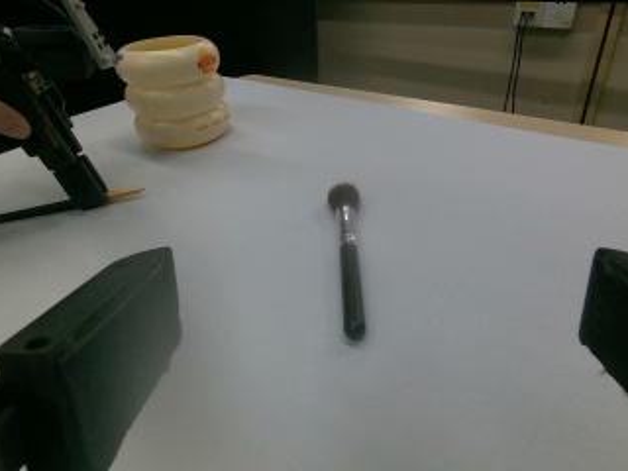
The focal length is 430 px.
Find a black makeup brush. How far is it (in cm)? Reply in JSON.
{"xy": [348, 265], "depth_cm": 25.9}
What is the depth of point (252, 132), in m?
0.481
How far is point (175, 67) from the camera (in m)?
0.403
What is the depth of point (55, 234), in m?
0.328
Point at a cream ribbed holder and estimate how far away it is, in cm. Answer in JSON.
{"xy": [175, 93], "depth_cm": 41.6}
